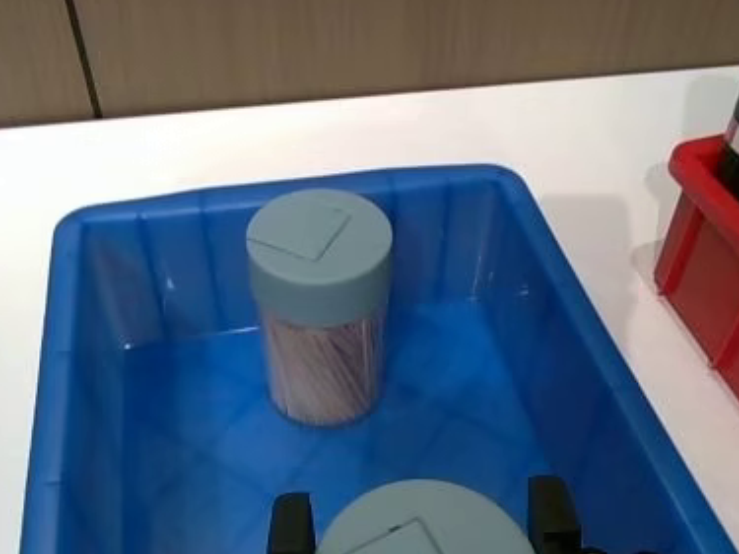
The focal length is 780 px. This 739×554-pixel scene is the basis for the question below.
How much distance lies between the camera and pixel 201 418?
30.1cm

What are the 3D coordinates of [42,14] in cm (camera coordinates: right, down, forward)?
(-17.5, -14.0, 41.5)

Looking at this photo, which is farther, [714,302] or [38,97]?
[38,97]

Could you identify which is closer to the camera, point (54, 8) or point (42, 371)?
point (42, 371)

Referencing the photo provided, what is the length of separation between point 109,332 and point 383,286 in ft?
0.367

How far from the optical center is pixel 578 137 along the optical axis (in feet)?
1.523

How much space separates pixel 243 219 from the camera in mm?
296

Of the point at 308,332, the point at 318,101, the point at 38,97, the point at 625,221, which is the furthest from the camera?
the point at 318,101

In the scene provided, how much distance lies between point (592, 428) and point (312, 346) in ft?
0.314

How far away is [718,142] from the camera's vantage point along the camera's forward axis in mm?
320

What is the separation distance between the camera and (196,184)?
421 mm

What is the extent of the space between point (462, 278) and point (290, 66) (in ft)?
0.657

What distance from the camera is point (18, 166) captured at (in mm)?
428

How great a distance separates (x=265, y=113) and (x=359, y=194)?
7.78 inches

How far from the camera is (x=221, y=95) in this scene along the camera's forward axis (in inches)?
18.57

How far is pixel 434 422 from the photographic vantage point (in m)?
0.302

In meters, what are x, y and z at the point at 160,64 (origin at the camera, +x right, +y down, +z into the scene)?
(-0.121, -0.123, 0.450)

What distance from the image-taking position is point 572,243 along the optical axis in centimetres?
39.4

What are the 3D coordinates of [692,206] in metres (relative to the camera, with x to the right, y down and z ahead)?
(0.138, -0.030, 0.326)

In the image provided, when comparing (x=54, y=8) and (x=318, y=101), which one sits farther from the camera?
(x=318, y=101)

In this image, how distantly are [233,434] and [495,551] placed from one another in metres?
0.151

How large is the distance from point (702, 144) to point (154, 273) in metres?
0.231

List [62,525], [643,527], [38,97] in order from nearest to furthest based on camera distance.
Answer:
[62,525]
[643,527]
[38,97]
